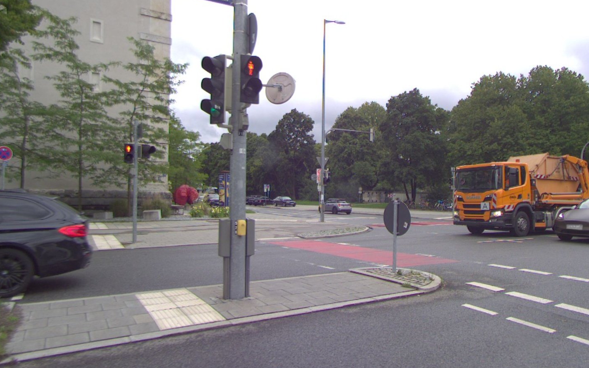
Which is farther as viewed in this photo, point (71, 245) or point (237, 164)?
point (71, 245)

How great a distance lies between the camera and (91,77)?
24.0 meters

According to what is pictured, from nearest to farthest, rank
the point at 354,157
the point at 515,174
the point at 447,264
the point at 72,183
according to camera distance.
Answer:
the point at 447,264 → the point at 515,174 → the point at 72,183 → the point at 354,157

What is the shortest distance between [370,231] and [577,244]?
745 cm

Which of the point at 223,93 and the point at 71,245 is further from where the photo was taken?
the point at 71,245

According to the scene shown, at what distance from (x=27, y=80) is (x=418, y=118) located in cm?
4174

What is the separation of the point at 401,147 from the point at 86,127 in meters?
33.6

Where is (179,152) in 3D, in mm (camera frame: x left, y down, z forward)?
(9571, -2497, 35004)

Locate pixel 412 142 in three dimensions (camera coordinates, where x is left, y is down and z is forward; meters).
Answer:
(-13.27, -4.52, 45.28)

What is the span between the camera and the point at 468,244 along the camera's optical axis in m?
12.0

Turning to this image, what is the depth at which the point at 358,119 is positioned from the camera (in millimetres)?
69513

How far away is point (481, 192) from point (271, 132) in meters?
64.3

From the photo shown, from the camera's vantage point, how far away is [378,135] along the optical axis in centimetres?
5395

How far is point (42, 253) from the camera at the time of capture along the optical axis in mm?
6136

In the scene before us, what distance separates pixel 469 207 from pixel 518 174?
91.5 inches

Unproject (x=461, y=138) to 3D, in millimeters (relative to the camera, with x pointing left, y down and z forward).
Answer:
(-17833, -4698, 42796)

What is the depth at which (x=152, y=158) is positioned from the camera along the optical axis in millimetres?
25419

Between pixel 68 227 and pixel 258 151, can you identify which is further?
pixel 258 151

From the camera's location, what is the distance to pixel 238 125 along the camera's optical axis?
5.40 metres

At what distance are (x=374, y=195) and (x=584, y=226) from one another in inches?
1930

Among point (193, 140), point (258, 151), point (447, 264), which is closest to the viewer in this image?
point (447, 264)

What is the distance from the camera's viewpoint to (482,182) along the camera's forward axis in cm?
1580

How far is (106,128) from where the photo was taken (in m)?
24.3
